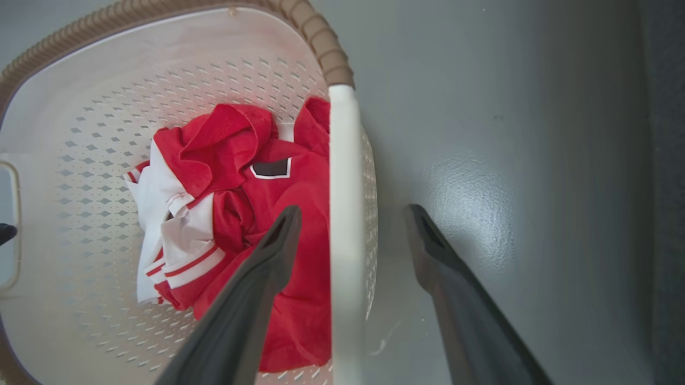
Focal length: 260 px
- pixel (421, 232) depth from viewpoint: 9.1 cm
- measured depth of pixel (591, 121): 17.4 cm
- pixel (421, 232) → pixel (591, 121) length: 17.8 cm
